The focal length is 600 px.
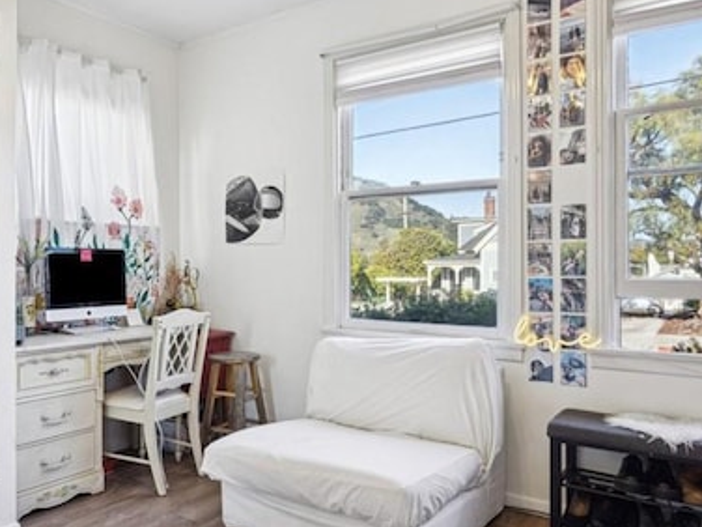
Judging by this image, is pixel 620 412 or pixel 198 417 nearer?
pixel 620 412

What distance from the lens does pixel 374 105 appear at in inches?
144

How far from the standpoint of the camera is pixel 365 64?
11.8ft

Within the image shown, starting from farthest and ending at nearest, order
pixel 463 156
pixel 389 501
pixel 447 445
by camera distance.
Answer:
pixel 463 156, pixel 447 445, pixel 389 501

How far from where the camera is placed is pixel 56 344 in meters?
2.81

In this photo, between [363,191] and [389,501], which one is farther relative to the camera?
[363,191]

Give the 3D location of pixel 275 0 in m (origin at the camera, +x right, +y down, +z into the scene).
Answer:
(-0.48, -1.62, 3.68)

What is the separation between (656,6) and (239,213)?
2.50 meters

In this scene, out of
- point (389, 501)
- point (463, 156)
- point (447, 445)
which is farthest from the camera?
point (463, 156)

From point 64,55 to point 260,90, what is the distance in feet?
4.08

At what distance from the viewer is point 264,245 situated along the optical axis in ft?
12.9

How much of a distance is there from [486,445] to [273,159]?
2172 millimetres

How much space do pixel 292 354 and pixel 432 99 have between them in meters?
1.74

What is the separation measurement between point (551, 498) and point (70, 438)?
2.28 m

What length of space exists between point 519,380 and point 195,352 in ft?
5.68

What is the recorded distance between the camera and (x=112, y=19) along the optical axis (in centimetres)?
374

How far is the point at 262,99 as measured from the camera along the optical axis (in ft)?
12.9

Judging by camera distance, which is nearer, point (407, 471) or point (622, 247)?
point (407, 471)

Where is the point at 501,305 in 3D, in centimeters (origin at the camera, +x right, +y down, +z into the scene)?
(74, 22, 321)

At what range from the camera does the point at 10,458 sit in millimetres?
2432

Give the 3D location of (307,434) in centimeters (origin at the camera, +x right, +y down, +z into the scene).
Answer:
(-21, 80, 278)

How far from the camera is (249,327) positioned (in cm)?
399

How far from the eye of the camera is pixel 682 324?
2875mm
